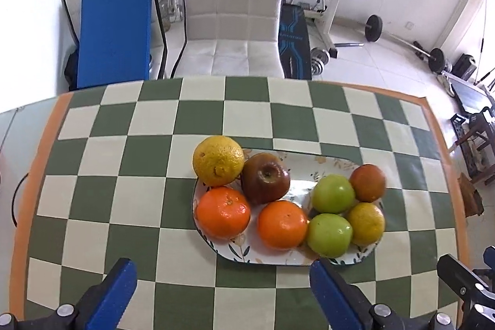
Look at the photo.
- required jaw opening for the lemon at (x=218, y=157): 0.059 metres
- farther from lens, the lemon at (x=218, y=157) or the oval patterned plate: The oval patterned plate
